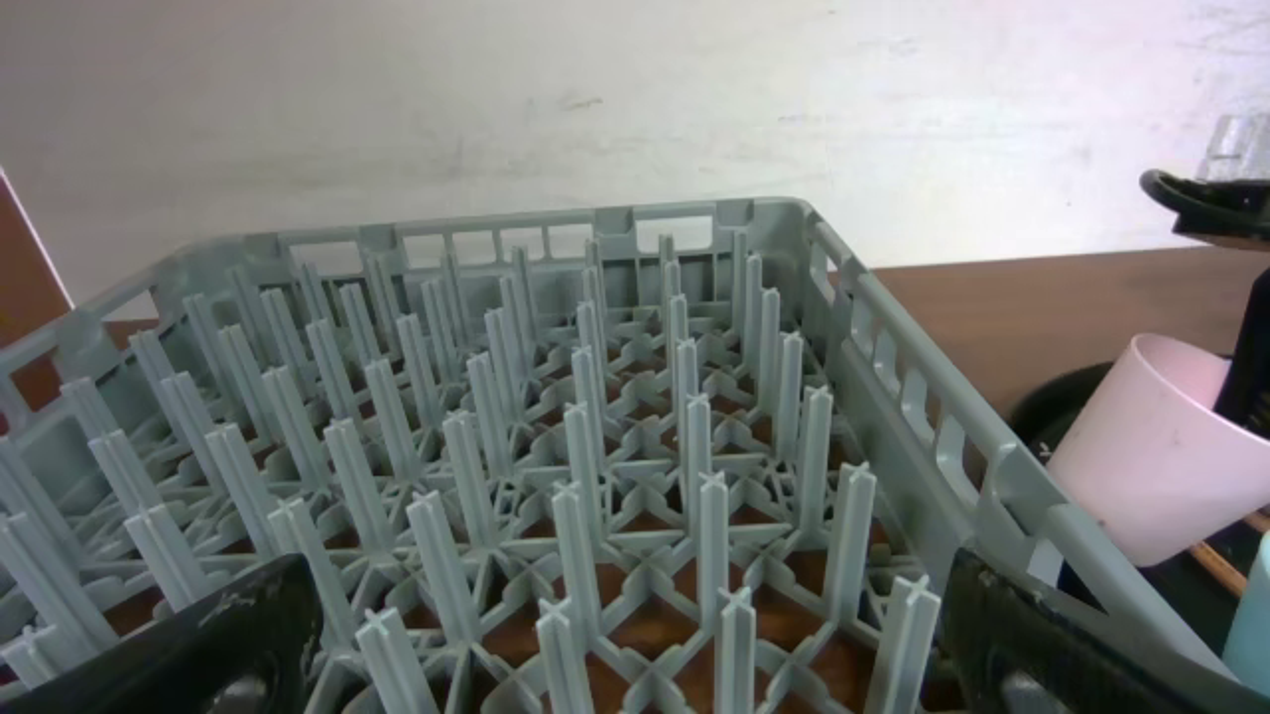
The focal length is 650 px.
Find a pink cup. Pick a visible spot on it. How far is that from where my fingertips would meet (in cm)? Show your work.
Where the fingertips would meet: pixel (630, 586), depth: about 9.5 cm
Pink cup: pixel (1161, 467), depth: about 25.1 cm
Forward = object depth - fingertip depth = 25.1 - 9.5 = 15.6 cm
Right of the fingertips: about 20.8 cm
Down from the fingertips: about 0.9 cm
Total distance = sqrt(forward^2 + right^2 + down^2) = sqrt(15.6^2 + 20.8^2 + 0.9^2) = 26.0 cm
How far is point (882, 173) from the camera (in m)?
0.584
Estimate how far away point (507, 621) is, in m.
0.287
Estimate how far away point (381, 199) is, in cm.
58.8
